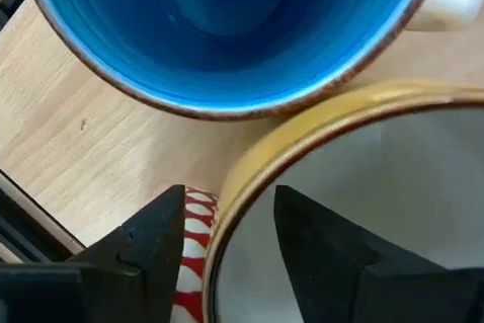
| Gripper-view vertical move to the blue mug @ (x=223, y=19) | up |
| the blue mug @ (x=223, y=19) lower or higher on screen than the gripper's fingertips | higher |
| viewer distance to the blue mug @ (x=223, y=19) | 16.2 centimetres |
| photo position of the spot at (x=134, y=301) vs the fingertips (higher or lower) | lower |
